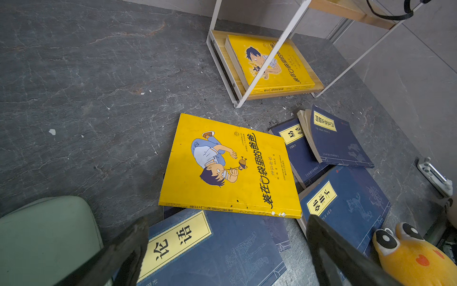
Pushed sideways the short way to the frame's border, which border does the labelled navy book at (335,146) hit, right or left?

right

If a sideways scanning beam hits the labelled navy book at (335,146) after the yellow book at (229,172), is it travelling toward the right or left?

right

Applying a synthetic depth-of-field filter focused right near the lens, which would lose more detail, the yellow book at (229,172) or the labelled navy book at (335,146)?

the labelled navy book

